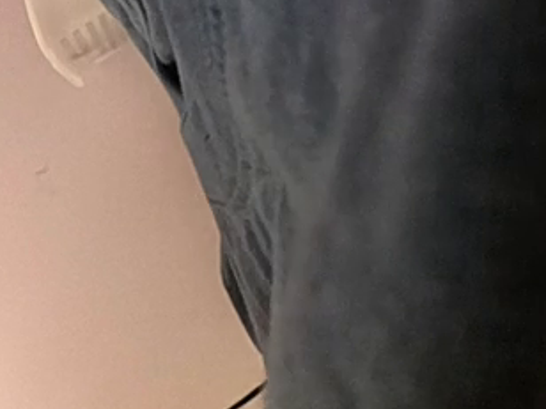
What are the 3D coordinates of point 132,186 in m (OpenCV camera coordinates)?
(-0.182, -0.020, 0.769)

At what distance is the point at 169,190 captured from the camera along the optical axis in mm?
778

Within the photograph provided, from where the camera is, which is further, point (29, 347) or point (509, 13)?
point (29, 347)

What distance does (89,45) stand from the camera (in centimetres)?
57.3

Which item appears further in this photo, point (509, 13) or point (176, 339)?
point (176, 339)

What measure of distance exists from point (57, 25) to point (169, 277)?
398 millimetres

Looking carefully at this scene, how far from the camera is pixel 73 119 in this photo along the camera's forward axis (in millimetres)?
744

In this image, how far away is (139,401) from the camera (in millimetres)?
810

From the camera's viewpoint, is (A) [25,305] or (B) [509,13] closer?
(B) [509,13]

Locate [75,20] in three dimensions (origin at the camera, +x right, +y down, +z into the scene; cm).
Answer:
(-17.6, -15.4, 49.3)

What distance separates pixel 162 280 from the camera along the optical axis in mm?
793

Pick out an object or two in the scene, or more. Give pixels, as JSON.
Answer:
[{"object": "dark blue garment", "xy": [387, 156]}]

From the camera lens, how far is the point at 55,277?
0.763 metres

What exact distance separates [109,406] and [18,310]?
17.9 centimetres

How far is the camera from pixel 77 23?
497 mm

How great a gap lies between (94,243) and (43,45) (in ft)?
1.127

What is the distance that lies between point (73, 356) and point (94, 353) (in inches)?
1.19

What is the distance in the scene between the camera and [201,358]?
0.821 m
